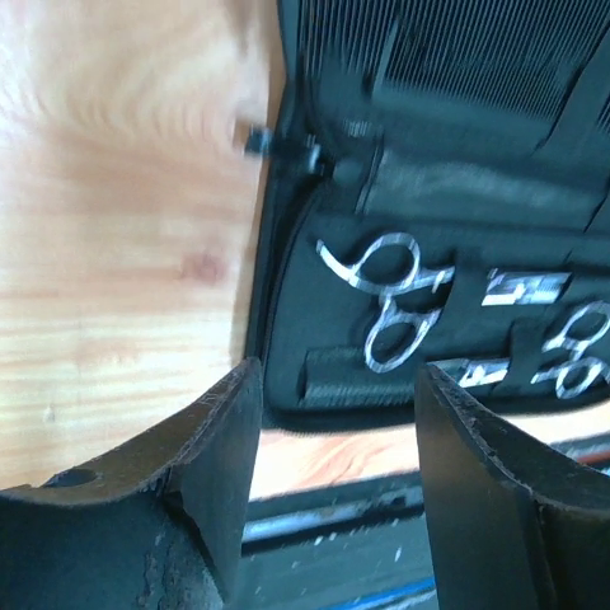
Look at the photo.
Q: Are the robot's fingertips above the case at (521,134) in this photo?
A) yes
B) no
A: B) no
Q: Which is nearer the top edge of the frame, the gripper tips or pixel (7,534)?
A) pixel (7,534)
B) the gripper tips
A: B) the gripper tips
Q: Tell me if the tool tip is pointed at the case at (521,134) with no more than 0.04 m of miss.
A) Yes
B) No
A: B) No
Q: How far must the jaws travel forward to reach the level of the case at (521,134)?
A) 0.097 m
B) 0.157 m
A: A) 0.097 m
